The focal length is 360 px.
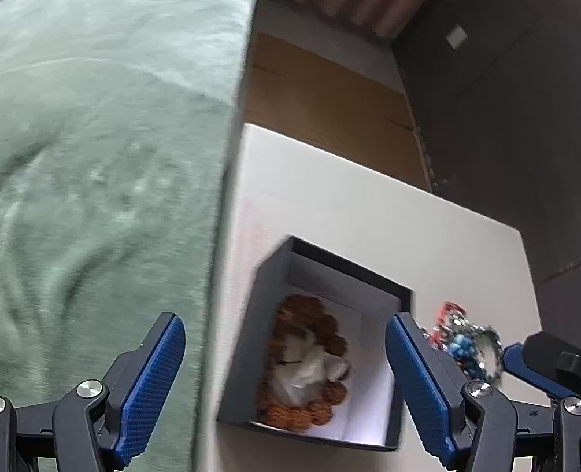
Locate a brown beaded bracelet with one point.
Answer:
(327, 406)

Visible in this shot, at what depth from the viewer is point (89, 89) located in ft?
0.856

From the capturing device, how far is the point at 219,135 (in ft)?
1.009

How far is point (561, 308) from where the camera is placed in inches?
25.20

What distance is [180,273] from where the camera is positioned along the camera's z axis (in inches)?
9.29

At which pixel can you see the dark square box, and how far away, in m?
[258, 314], 0.208 m

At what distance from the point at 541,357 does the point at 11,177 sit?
33.9cm

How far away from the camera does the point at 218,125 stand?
311mm

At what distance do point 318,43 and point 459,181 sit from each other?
31.59 inches

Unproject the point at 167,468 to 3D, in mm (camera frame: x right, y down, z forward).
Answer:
(-73, 142, 173)

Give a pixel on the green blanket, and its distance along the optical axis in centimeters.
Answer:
(21, 111), 22.1 centimeters

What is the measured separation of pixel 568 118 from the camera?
68.9cm

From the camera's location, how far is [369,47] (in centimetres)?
150.8

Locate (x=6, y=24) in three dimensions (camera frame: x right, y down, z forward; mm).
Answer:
(-312, -230, 244)

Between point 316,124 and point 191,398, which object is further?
point 316,124

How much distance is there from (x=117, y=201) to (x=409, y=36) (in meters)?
1.710

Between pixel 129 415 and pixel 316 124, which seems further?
pixel 316 124

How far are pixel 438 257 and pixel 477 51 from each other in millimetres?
1103

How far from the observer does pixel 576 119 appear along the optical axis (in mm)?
666

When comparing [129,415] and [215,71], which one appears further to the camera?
[215,71]
